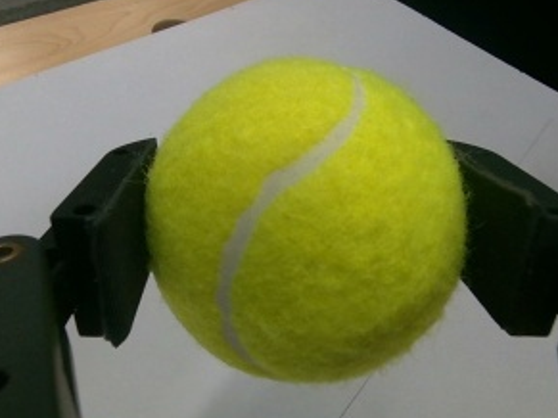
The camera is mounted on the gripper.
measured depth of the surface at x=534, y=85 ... 44 centimeters.
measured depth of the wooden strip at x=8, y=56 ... 34 centimeters.
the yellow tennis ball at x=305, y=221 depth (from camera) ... 7 centimeters.
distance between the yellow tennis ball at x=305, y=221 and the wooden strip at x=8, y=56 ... 37 centimeters.
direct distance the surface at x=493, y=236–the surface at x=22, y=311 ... 9 centimeters.
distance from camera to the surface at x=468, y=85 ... 41 centimeters.
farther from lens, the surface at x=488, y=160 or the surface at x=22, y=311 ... The surface at x=488, y=160.
